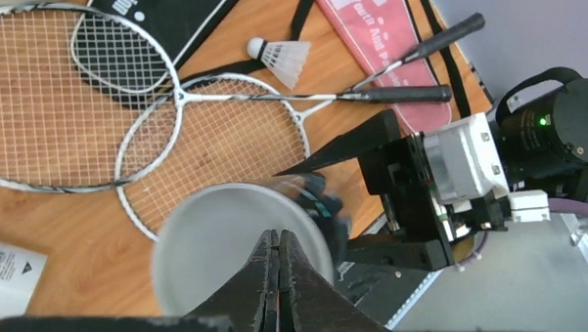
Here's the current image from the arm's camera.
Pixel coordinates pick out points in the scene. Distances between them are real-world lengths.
- Can you measure the spot at (67, 265) to the spot at (312, 189)? Round it. Say it as you would aloud.
- thirty-four centimetres
- Is the spot at (67, 265) or is the spot at (276, 103) the farther one from the camera?
- the spot at (276, 103)
- Give the depth of the spot at (186, 205) relative to the camera. Round it. Say it as you would aloud.
- fifteen centimetres
- Quick one: depth of the spot at (312, 189)? Round it. Say it as you would aloud.
- nineteen centimetres
- Range to the spot at (105, 0)? Round it. Say it as you would aloud.
- forty-seven centimetres
